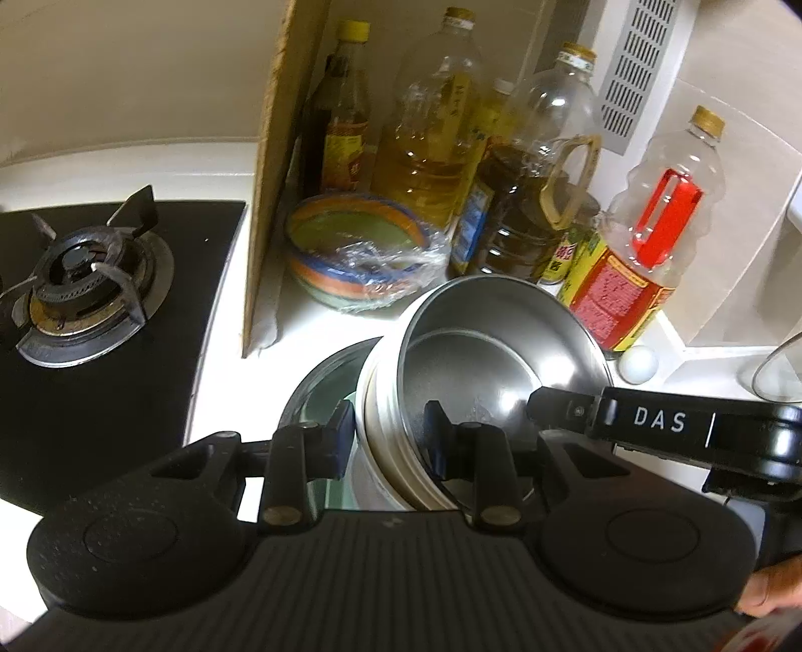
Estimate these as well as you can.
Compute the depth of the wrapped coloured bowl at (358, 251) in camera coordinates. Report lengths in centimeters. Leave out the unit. 29.3
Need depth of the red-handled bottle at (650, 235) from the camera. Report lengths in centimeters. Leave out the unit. 27.6
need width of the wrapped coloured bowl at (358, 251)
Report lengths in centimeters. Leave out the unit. 14.4
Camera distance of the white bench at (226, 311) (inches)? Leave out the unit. 13.0
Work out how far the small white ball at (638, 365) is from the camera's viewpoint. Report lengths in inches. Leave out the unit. 13.5
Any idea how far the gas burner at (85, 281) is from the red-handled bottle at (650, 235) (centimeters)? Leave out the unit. 52.0
